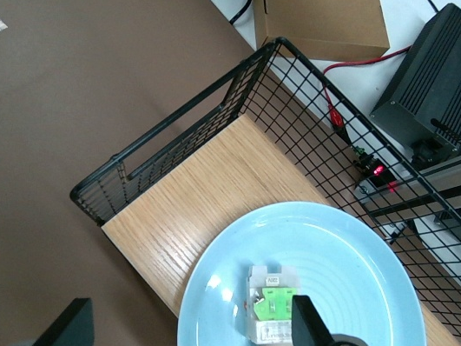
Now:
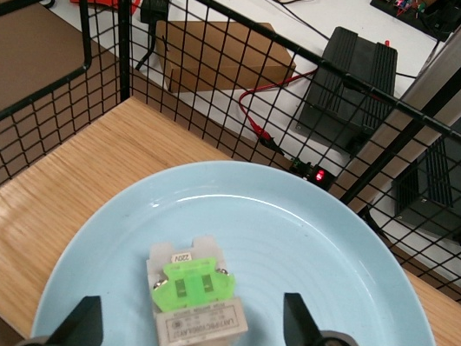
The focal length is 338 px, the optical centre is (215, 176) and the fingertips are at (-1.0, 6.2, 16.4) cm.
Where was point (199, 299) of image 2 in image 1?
[282, 315]
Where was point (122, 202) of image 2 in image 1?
[236, 226]
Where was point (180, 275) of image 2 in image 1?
[272, 297]
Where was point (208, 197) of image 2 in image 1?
[294, 224]
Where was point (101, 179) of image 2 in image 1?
[216, 193]
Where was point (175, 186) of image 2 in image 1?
[272, 214]
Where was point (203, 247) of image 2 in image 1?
[287, 274]
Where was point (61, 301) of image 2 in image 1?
[194, 293]
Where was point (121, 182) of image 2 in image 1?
[231, 198]
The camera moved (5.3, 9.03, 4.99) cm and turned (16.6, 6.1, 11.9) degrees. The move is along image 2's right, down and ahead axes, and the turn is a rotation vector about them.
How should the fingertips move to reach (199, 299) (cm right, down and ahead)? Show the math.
Same point in image 1: (282, 315)
Lens distortion: small
Corrected for the turn = (282, 315) rotated by (-16.6, -6.1, -11.9) degrees = (296, 426)
Parallax in y = 426 - 299 = 127 px
Pixels from centre = 426 - 176 = 250 px
Depth = (focal length * move down - pixels from centre * move ahead) / parallax = (338 * 9.03 - 250 * 4.99) / 127 = (3052.14 - 1247.5) / 127 = 1804.64 / 127 = 14.2 cm
Right of the camera = (x - centre x) * depth / focal length = (199 - 215) * 14.2 / 338 = -0.7 cm
Down from the camera = (y - centre y) * depth / focal length = (299 - 176) * 14.2 / 338 = 5.2 cm
From the fingertips = (right, down, depth) - fingertips = (-0.7, 5.2, 14.2) - (-1.0, 6.2, 16.4) = (0.3, -1.0, -2.2) cm
Between the fingers? maybe
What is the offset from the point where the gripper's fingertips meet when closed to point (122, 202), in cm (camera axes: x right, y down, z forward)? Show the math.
Same point in image 1: (236, 226)
Lens distortion: small
Corrected for the turn = (236, 226) rotated by (-16.6, -6.1, -11.9) degrees = (222, 331)
Parallax in y = 331 - 202 = 129 px
Pixels from centre = 331 - 176 = 155 px
Depth = (focal length * move down - pixels from centre * move ahead) / parallax = (338 * 9.03 - 155 * 4.99) / 129 = (3052.14 - 773.45) / 129 = 2278.69 / 129 = 17.7 cm
Right of the camera = (x - centre x) * depth / focal length = (122 - 215) * 17.7 / 338 = -4.9 cm
Down from the camera = (y - centre y) * depth / focal length = (202 - 176) * 17.7 / 338 = 1.4 cm
From the fingertips = (right, down, depth) - fingertips = (-4.9, 1.4, 17.7) - (-1.0, 6.2, 16.4) = (-3.9, -4.8, 1.3) cm
Between the fingers? no
